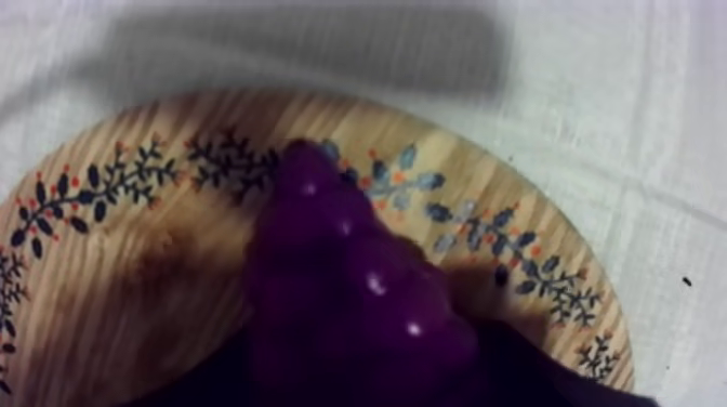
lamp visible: False
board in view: True
